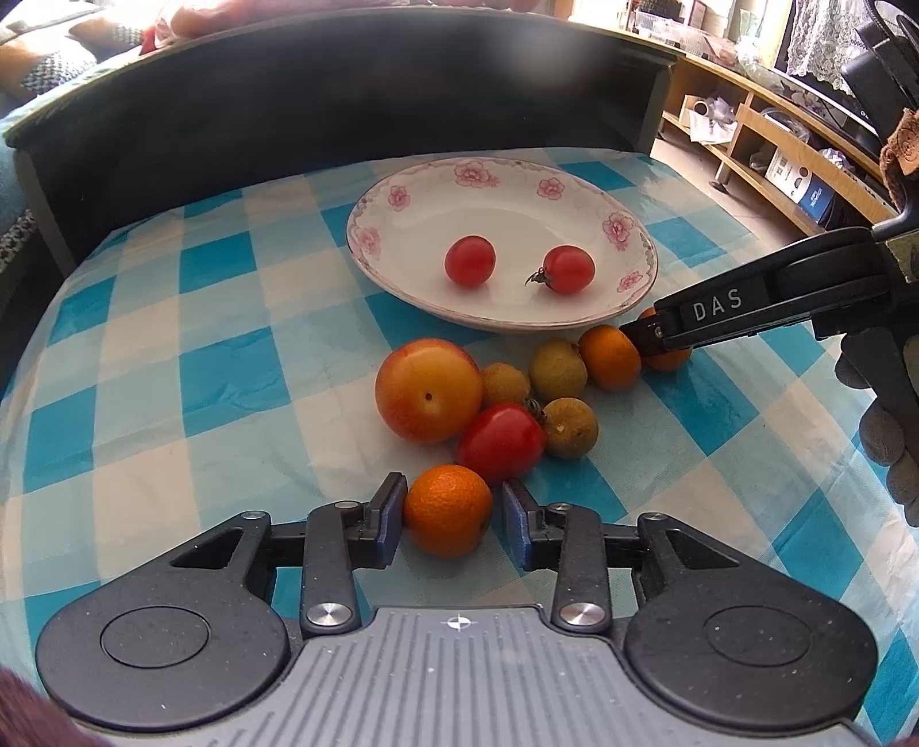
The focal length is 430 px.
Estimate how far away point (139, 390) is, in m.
0.18
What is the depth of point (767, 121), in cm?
76.0
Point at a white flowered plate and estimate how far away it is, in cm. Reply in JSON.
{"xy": [528, 208], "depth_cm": 29.0}
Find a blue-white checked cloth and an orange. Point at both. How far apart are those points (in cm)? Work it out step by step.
Blue-white checked cloth: at (193, 382), depth ≈ 19.0 cm
Orange: at (448, 504), depth ≈ 13.3 cm
Gap in the image plane ≈ 13.9 cm
Depth gap = 19.0 - 13.3 = 5.7 cm
Distance = √(gap in the image plane² + depth gap²) = √(13.9² + 5.7²) = 15.0 cm
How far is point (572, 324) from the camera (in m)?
0.18
